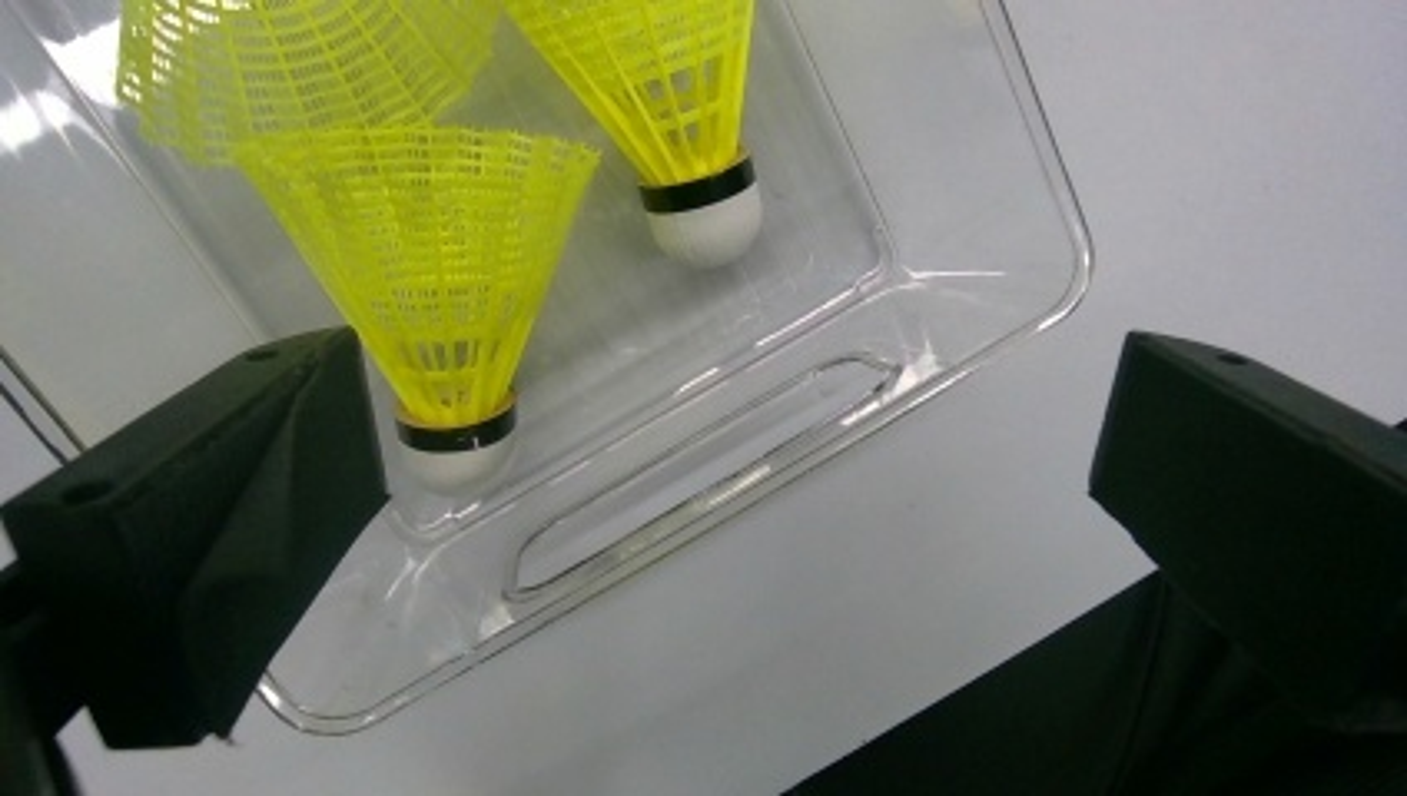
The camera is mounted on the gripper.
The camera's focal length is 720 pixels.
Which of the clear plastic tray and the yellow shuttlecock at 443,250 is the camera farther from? The clear plastic tray.
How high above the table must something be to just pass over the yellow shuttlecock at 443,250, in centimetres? ~4.5 centimeters.
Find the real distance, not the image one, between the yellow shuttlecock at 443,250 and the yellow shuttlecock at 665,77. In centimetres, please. ~5.5 centimeters.
